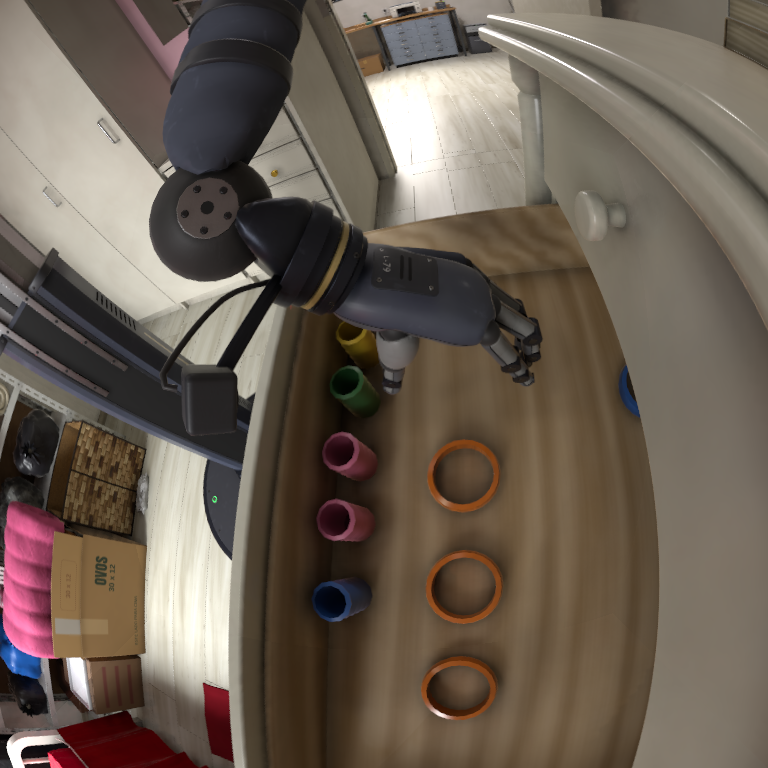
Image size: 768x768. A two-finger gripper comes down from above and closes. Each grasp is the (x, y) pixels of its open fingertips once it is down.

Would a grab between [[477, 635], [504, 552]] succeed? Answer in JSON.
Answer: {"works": false, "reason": "slips"}

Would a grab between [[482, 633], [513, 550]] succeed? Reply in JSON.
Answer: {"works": false, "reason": "slips"}

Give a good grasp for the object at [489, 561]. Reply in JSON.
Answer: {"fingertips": [[425, 566], [505, 604]]}

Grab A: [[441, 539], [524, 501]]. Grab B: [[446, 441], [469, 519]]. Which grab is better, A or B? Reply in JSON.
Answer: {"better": "B", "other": "misses"}

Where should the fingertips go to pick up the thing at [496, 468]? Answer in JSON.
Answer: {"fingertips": [[424, 494], [504, 458]]}

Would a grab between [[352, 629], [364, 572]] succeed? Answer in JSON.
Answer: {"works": true}

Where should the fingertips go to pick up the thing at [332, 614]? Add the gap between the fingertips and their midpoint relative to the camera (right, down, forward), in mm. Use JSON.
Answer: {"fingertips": [[350, 628], [352, 567]], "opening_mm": 64, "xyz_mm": [-31, 207, 282]}

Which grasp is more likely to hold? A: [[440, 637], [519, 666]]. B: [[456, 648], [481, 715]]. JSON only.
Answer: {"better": "B", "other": "slips"}

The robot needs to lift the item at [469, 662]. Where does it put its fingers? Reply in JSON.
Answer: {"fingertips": [[416, 677], [504, 691]]}

